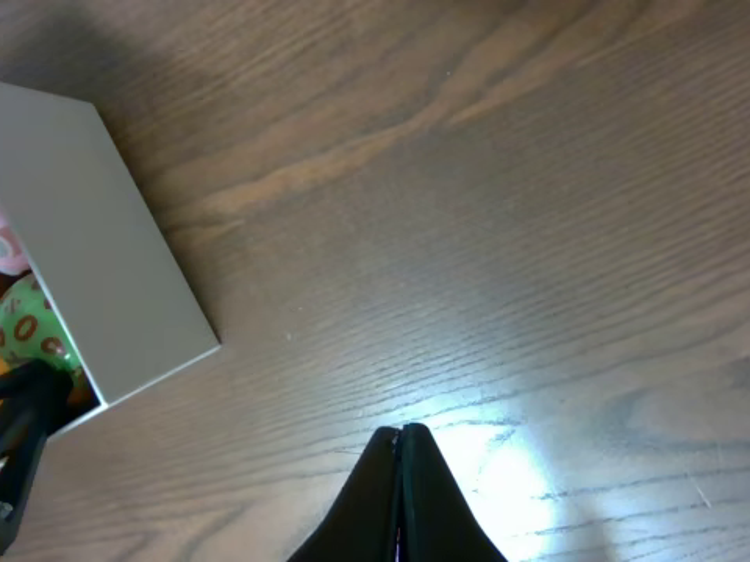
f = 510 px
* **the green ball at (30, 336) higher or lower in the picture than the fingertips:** higher
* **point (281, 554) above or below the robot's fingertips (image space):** below
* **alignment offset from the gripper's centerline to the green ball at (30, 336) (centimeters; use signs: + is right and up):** [-19.5, -6.6]
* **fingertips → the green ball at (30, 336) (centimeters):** 25.8
